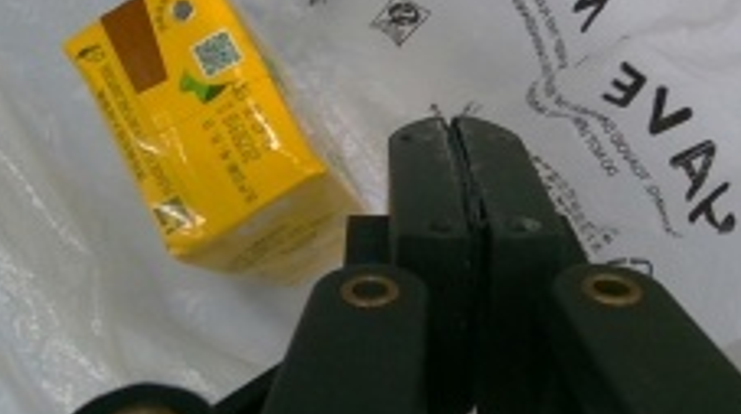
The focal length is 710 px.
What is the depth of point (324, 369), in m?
0.061
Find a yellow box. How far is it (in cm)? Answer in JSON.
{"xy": [246, 197], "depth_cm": 15.7}
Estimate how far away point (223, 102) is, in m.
0.161
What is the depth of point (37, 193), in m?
0.275
